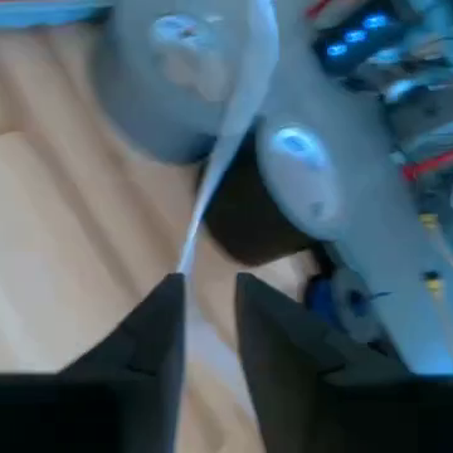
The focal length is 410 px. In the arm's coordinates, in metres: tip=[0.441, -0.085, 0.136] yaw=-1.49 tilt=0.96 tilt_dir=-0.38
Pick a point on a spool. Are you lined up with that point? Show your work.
Spool: pixel (166, 58)
Spot straight below the gripper: (49, 359)
Gap right in the image ≈ 0.048 m
Gap up in the image ≈ 0.220 m
Image right, in the arm's axes = (cos(yaw), sin(yaw)) = (cos(-1.49), sin(-1.49)) = (0.081, -0.997)
Image up, in the arm's axes = (-sin(yaw), cos(yaw)) = (0.997, 0.081)
Move = gap right * image right + gap up * image up = 0.048 * (0.081, -0.997) + 0.220 * (0.997, 0.081) = (0.223, -0.030) m
New position = tip + move = (0.441, -0.085) + (0.223, -0.030) = (0.664, -0.115) m
Length of the move = sqrt(0.223^2 + (-0.030)^2) = 0.225 m
Lined up (within 0.02 m)? 0.225 >= 0.02, so no
